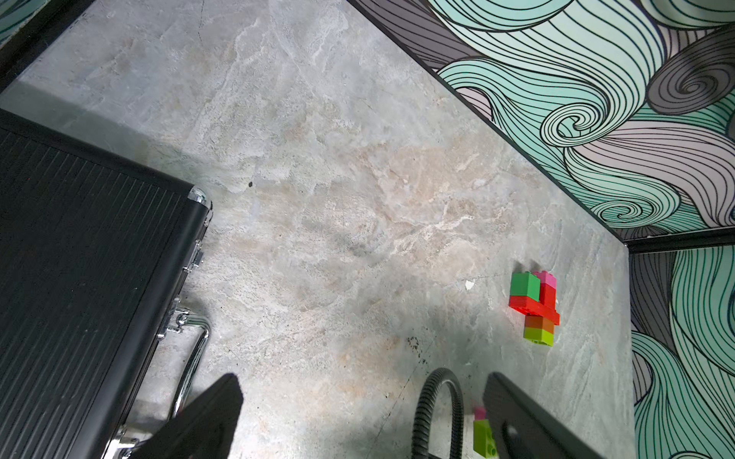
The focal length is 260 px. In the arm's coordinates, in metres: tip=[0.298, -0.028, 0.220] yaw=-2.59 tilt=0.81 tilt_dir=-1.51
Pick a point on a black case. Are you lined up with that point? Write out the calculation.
Black case: at (80, 258)
Spot straight below the gripper: (277, 324)
Gap right in the picture ≈ -0.144 m
Gap up in the picture ≈ 0.054 m
Picture right, in the arm's axes = (cos(yaw), sin(yaw)) = (cos(-2.59), sin(-2.59)) = (-0.852, -0.524)
Picture up, in the arm's axes = (-sin(yaw), cos(yaw)) = (0.524, -0.852)
Move = gap right * picture right + gap up * picture up = -0.144 * (-0.852, -0.524) + 0.054 * (0.524, -0.852) = (0.151, 0.029) m
Goal = tip + move = (0.298, -0.028) + (0.151, 0.029) = (0.449, 0.001) m
Length of the move = sqrt(0.151^2 + 0.029^2) = 0.154 m
Lined up (within 0.02 m)? 0.154 >= 0.02, so no
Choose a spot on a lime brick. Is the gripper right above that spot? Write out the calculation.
Lime brick: at (482, 436)
Spot straight below the gripper: (277, 324)
Gap right in the picture ≈ 0.254 m
Gap up in the picture ≈ -0.136 m
Picture right, in the arm's axes = (cos(yaw), sin(yaw)) = (cos(-2.59), sin(-2.59)) = (-0.852, -0.524)
Picture up, in the arm's axes = (-sin(yaw), cos(yaw)) = (0.524, -0.852)
Move = gap right * picture right + gap up * picture up = 0.254 * (-0.852, -0.524) + (-0.136) * (0.524, -0.852) = (-0.288, -0.017) m
Goal = tip + move = (0.298, -0.028) + (-0.288, -0.017) = (0.010, -0.045) m
Length of the move = sqrt((-0.288)^2 + (-0.017)^2) = 0.289 m
Lined up (within 0.02 m)? 0.289 >= 0.02, so no
